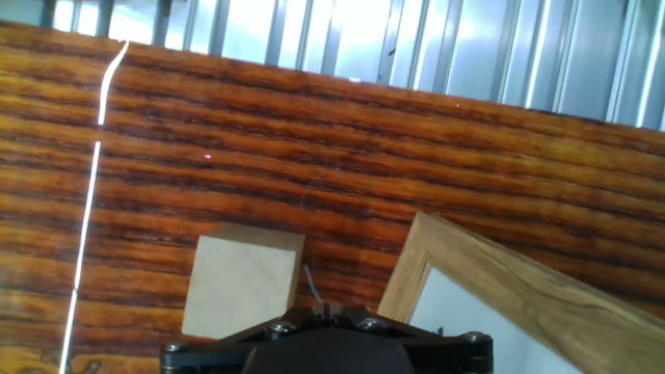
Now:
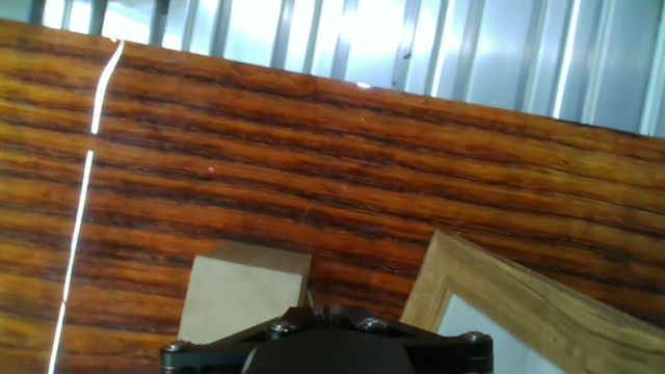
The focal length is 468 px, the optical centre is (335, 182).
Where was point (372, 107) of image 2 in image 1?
[359, 100]
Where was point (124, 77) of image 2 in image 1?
[130, 74]
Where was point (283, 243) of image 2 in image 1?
[278, 225]
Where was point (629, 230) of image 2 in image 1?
[594, 209]
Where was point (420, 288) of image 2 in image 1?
[403, 263]
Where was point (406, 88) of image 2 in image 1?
[391, 81]
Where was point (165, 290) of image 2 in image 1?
[172, 268]
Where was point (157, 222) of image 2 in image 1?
[163, 207]
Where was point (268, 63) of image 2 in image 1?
[263, 60]
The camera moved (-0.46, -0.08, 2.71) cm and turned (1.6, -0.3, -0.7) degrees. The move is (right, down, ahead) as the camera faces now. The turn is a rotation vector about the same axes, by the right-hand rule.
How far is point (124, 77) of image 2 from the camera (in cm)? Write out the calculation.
Match in image 1: (130, 74)
Lens distortion: small
Corrected for the turn = (130, 74) rotated by (-1.6, 0.3, 0.7) degrees = (135, 85)
Parallax in x = 135 − 124 = 11 px
Pixels from centre = 135 − 335 = -200 px
Depth = (focal length × move right − pixels from centre × move ahead) ÷ parallax = (468 × (-0.46) − (-200) × 2.71) ÷ 11 = (-215.28 − (-542)) ÷ 11 = 326.72 ÷ 11 = 29.7 cm
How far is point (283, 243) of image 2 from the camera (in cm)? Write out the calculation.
Match in image 1: (278, 225)
Lens distortion: small
Corrected for the turn = (278, 225) rotated by (-1.6, 0.3, 0.7) degrees = (280, 237)
Parallax in y = 237 − 243 = -6 px, too small to triangulate
Depth by eye ≈ 30.2 cm
